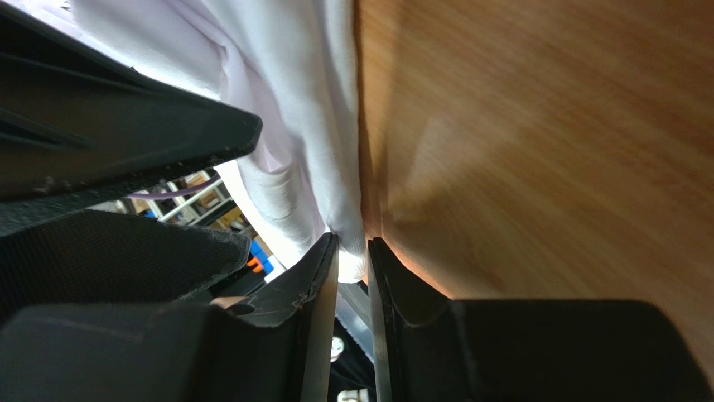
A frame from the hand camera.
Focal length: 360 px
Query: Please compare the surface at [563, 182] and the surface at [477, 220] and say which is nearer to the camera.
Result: The surface at [563, 182]
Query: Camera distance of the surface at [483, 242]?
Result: Approx. 9.0 centimetres
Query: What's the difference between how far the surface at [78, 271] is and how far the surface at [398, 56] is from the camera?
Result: Approx. 3.9 centimetres
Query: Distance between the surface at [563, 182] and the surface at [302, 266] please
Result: Approx. 7.2 centimetres
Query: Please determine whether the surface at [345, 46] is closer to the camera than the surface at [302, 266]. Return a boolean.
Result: True
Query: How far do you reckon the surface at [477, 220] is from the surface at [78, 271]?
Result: Approx. 12.0 centimetres
